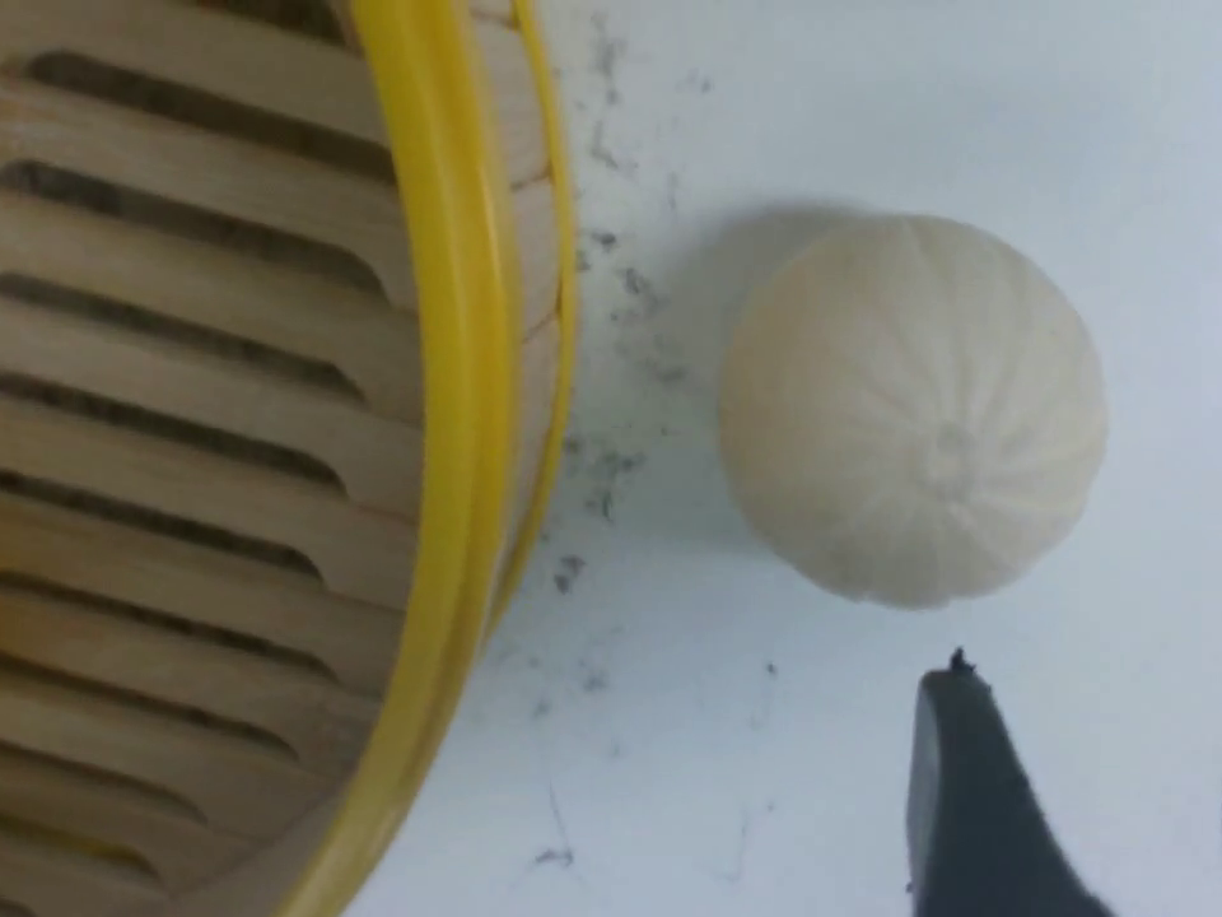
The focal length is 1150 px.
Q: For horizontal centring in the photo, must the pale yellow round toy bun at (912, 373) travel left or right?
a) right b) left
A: b)
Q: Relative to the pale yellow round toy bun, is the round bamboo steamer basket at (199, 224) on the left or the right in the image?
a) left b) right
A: a)
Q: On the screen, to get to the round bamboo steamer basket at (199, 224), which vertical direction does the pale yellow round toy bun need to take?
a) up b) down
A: a)
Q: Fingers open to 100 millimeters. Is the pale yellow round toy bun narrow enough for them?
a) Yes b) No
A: a)
